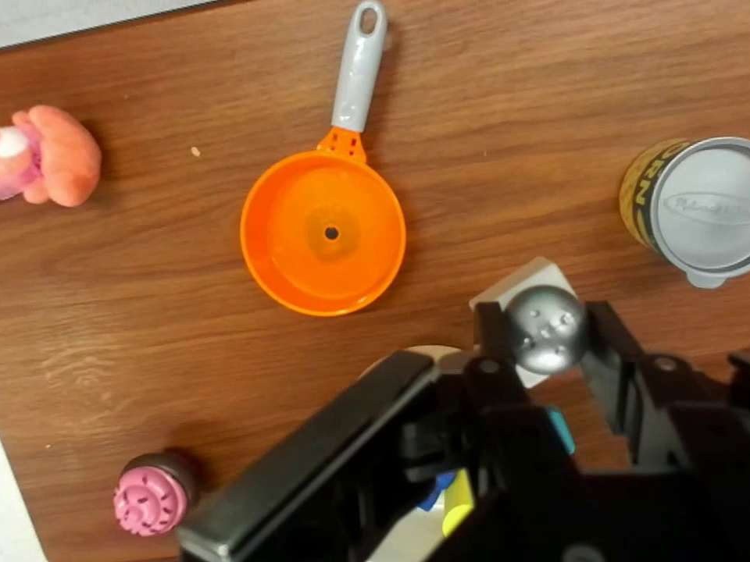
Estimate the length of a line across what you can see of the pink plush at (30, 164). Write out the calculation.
Physical size ≈ 5.3 cm
Edges: (29, 201), (34, 107)
Apparent size = √((34 − 29)² + (201 − 107)²) = 94 px
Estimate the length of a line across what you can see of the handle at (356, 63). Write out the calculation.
Physical size ≈ 1.8 cm
Edges: (341, 61), (378, 68)
Apparent size = √((378 − 341)² + (68 − 61)²) = 38 px
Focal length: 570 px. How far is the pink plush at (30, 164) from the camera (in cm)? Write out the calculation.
Distance from the camera = focal length × physical size ÷ apparent size = 570 × 5.3 ÷ 94 = 32.1 cm
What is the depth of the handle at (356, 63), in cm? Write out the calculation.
Distance from the camera = focal length × physical size ÷ apparent size = 570 × 1.8 ÷ 38 = 27.0 cm
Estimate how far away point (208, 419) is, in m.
0.372
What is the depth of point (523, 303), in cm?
16.7
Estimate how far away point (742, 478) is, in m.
0.084
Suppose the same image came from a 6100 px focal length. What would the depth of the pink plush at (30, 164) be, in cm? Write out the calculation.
Distance from the camera = focal length × physical size ÷ apparent size = 6100 × 5.3 ÷ 94 = 343.9 cm
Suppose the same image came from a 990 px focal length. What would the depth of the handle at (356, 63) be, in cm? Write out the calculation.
Distance from the camera = focal length × physical size ÷ apparent size = 990 × 1.8 ÷ 38 = 46.9 cm
